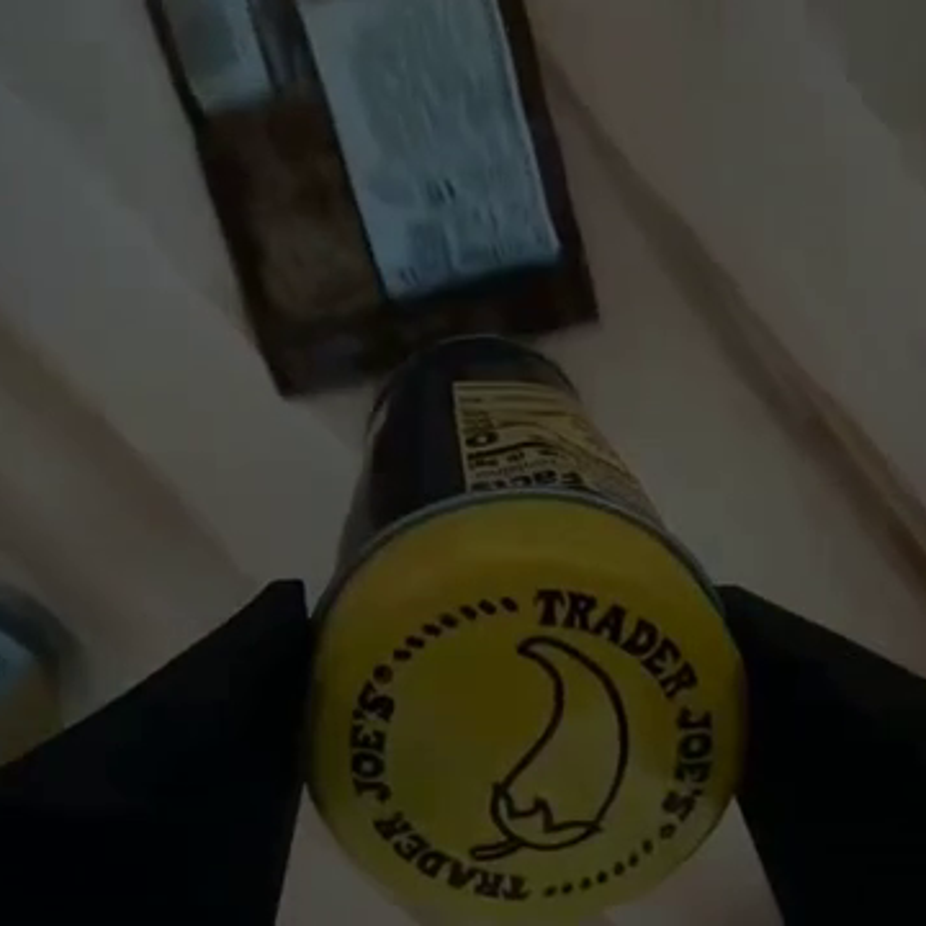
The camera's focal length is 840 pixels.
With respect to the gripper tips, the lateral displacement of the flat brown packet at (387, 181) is two centimetres to the left.
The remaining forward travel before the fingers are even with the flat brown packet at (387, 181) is nine centimetres.
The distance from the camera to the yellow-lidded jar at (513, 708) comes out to nine centimetres.
